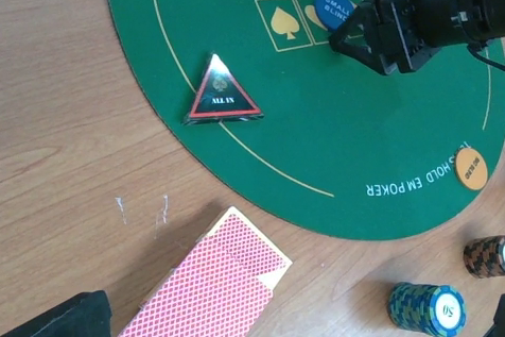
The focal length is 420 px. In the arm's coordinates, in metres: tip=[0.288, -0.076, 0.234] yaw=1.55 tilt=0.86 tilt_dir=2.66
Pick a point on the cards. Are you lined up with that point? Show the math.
Cards: at (203, 305)
Going straight down, the gripper lands at: (161, 307)
Error right in the picture ≈ 0.027 m
Error up in the picture ≈ 0.002 m
Picture right, in the arm's axes = (cos(yaw), sin(yaw)) = (cos(1.55), sin(1.55)) = (0.021, 1.000)
Picture up, in the arm's axes = (-sin(yaw), cos(yaw)) = (-1.000, 0.021)
Move = error right · picture right + error up · picture up = 0.027 · (0.021, 1.000) + 0.002 · (-1.000, 0.021) = (-0.001, 0.027) m
New position = tip + move = (0.288, -0.076) + (-0.001, 0.027) = (0.287, -0.049) m
Distance to move = √((-0.001)² + 0.027²) = 0.027 m
Lined up (within 0.02 m)? 0.027 ≥ 0.02, so no
